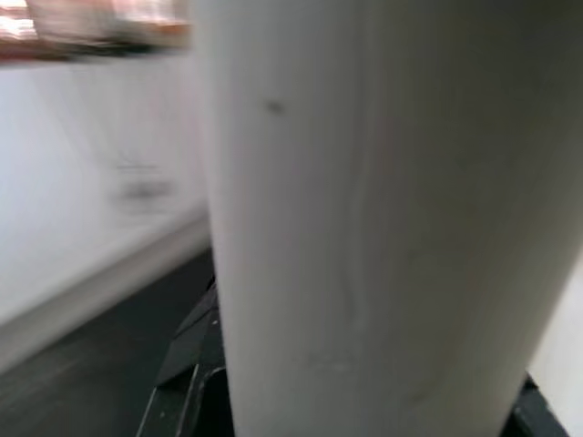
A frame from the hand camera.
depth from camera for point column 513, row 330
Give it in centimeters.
roughly 5.5 cm
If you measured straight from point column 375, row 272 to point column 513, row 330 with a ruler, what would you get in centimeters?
roughly 2.5 cm
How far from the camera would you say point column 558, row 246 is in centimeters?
roughly 5.0 cm
